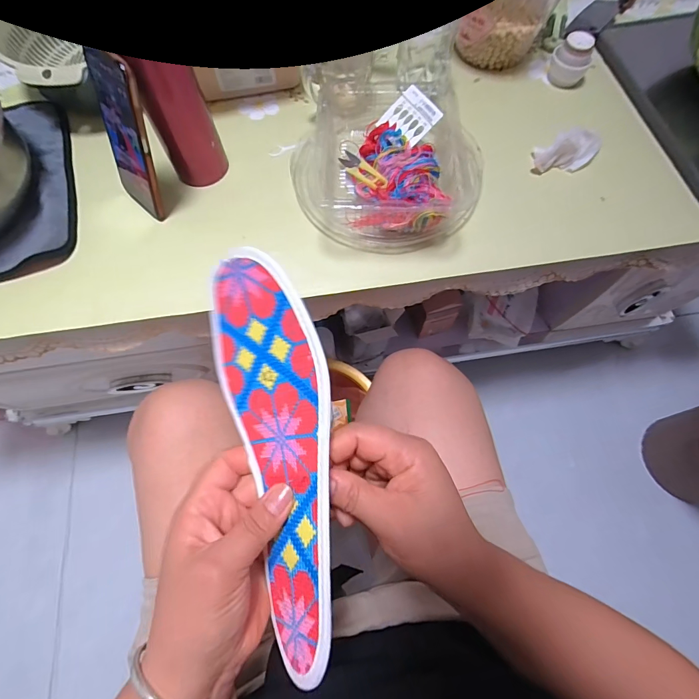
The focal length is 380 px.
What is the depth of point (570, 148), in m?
0.451
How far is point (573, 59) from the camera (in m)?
0.502
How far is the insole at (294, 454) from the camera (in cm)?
22.5
